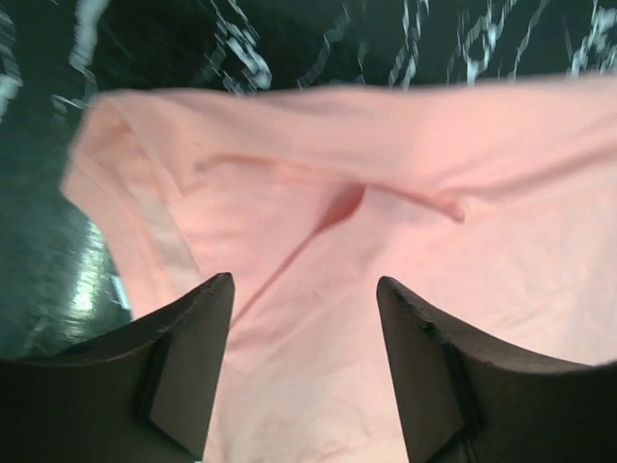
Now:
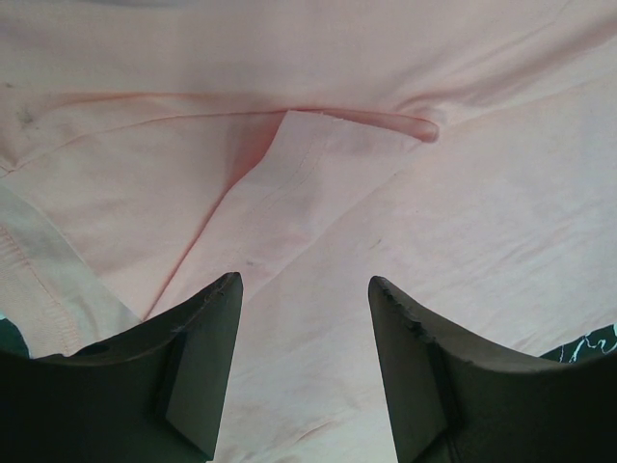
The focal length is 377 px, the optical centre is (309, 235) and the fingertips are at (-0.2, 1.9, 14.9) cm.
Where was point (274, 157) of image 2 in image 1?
[351, 217]
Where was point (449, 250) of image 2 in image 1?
[460, 308]
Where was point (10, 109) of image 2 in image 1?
[191, 159]
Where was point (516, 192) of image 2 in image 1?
[512, 270]
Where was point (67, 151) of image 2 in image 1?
[217, 192]
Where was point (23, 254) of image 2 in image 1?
[160, 260]
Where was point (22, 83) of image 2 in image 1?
[205, 143]
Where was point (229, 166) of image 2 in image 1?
[319, 219]
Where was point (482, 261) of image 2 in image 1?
[483, 321]
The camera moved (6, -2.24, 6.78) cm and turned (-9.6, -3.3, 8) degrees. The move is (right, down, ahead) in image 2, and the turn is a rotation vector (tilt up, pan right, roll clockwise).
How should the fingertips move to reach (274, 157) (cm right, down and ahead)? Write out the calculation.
In image 1: (351, 217)
Lens distortion: small
With the camera's turn undone = (351, 217) rotated by (9.6, 3.3, -8) degrees = (367, 145)
Parallax in x = 367 - 274 = 93 px
Pixels from centre = 367 - 309 = 58 px
Depth = (focal length * move right - pixels from centre * move ahead) / parallax = (377 * 6 - 58 * 6.78) / 93 = (2262 - 393.24) / 93 = 1868.76 / 93 = 20.1 cm
Right of the camera = (x - centre x) * depth / focal length = (274 - 309) * 20.1 / 377 = -1.9 cm
Down from the camera = (y - centre y) * depth / focal length = (157 - 235) * 20.1 / 377 = -4.2 cm
Offset = (right, down, depth) - fingertips = (-1.9, -4.2, 20.1) - (-0.2, 1.9, 14.9) = (-1.7, -6.1, 5.2) cm
Between the fingers? no
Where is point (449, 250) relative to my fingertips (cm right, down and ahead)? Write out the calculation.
In image 1: (460, 308)
Lens distortion: small
With the camera's turn undone = (460, 308) rotated by (9.6, 3.3, -8) degrees = (488, 222)
Parallax in x = 488 - 449 = 39 px
Pixels from centre = 488 - 309 = 179 px
Depth = (focal length * move right - pixels from centre * move ahead) / parallax = (377 * 6 - 179 * 6.78) / 39 = (2262 - 1213.62) / 39 = 1048.38 / 39 = 26.9 cm
Right of the camera = (x - centre x) * depth / focal length = (449 - 309) * 26.9 / 377 = 10.0 cm
Down from the camera = (y - centre y) * depth / focal length = (250 - 235) * 26.9 / 377 = 1.1 cm
Offset = (right, down, depth) - fingertips = (10.0, 1.1, 26.9) - (-0.2, 1.9, 14.9) = (10.2, -0.8, 12.0) cm
Between the fingers? no
